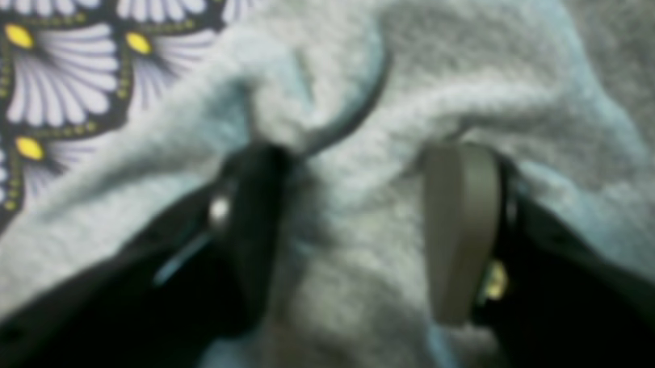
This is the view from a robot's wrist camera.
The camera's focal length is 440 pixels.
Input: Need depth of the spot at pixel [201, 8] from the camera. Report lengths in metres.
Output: 0.152 metres
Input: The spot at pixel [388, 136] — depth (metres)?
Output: 0.118 metres
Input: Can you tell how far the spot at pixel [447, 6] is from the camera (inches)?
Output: 5.1 inches
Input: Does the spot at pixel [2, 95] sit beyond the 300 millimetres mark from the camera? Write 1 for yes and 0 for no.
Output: 0
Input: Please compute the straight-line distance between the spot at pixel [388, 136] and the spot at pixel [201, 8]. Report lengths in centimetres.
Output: 8.2 centimetres
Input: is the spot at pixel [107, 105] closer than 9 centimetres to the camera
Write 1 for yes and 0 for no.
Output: 0
